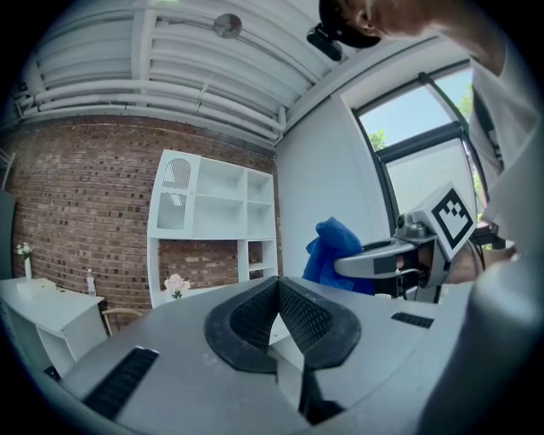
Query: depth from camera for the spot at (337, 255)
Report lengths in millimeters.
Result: 151 mm
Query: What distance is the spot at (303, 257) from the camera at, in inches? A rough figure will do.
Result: 51 in
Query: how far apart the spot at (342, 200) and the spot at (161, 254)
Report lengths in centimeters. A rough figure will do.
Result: 157 cm
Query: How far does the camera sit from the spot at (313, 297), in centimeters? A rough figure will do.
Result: 7 cm
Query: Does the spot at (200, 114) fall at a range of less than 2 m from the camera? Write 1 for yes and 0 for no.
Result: 1
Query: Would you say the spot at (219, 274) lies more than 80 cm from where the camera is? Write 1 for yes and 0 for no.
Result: 1
